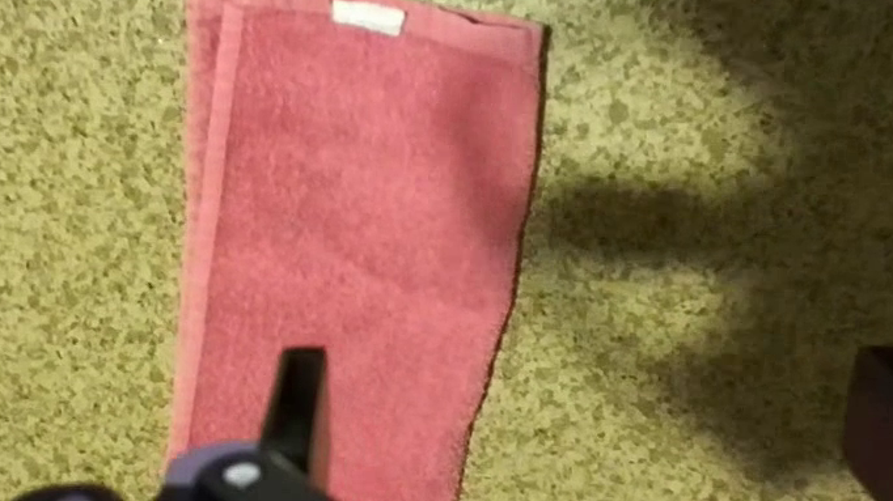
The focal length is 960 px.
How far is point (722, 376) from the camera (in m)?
0.425
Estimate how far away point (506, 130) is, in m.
0.385
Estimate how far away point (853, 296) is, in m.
0.403
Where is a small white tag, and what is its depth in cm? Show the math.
Pixel: (369, 16)
Endpoints: (331, 7), (403, 24)
Size in pixels = √((403 − 331)² + (24 − 7)²) = 74 px
True size ≈ 3.0 cm
Depth = focal length × true size / size in pixels = 960 × 3.0 / 74 = 38.9 cm
